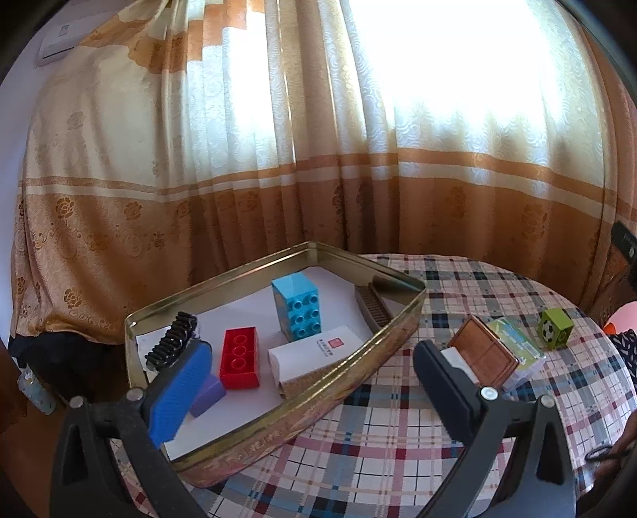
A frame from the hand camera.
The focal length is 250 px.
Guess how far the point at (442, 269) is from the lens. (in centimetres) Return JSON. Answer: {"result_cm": 35.1}
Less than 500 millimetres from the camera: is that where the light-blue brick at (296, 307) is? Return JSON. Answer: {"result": true}
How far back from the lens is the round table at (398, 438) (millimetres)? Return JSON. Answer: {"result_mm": 144}
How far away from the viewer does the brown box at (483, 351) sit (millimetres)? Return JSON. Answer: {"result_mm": 168}
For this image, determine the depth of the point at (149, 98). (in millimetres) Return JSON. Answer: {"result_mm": 744}
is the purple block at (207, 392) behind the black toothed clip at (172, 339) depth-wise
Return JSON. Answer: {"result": false}
